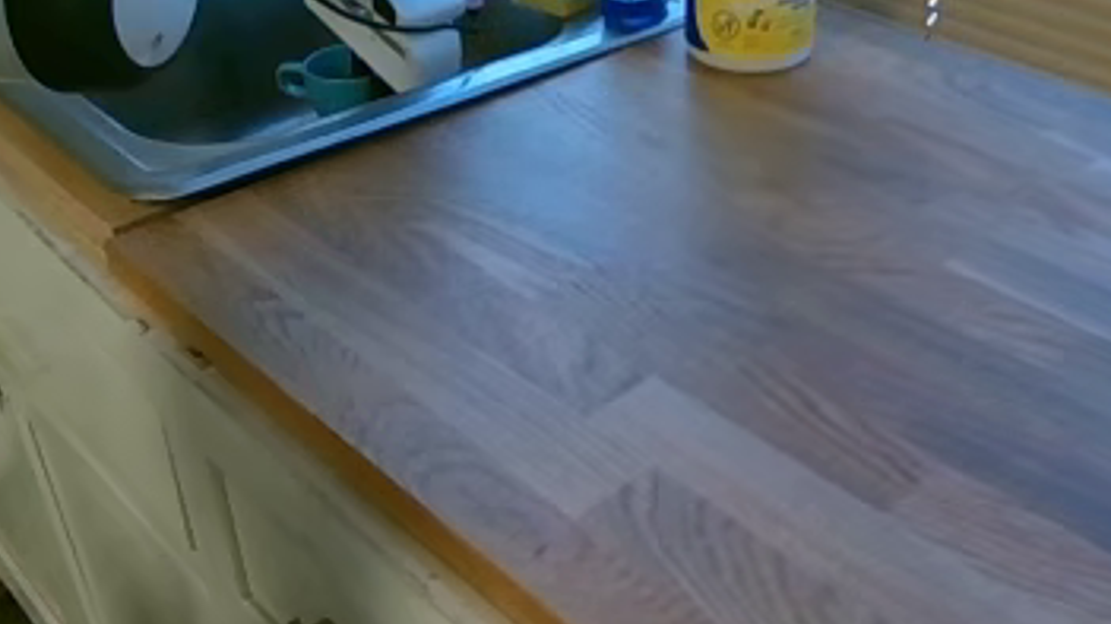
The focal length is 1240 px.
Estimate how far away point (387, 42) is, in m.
1.056
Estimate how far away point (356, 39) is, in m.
1.096
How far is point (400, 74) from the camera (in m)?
1.056
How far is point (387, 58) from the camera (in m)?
1.063
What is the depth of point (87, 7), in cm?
50.7
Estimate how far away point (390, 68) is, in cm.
106.5
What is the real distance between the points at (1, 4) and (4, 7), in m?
0.002
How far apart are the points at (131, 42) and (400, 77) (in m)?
0.531
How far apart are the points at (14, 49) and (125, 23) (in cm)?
4.6
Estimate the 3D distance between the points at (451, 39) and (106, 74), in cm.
51.1
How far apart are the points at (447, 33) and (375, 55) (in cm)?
8.9
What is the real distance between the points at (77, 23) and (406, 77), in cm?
54.5
